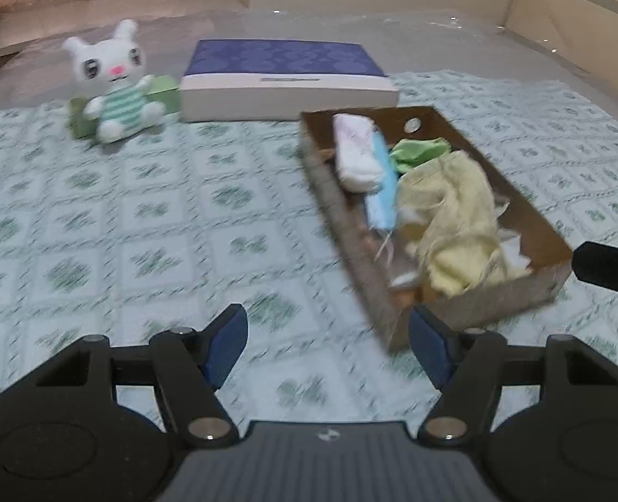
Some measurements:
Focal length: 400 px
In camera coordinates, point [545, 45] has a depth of 1.376 metres.
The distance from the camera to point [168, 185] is 0.490 metres.
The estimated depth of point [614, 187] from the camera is 0.587 metres.
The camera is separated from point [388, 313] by 0.333 metres.
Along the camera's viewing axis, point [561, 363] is 0.075 metres out.
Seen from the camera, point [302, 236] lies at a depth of 0.447 metres.
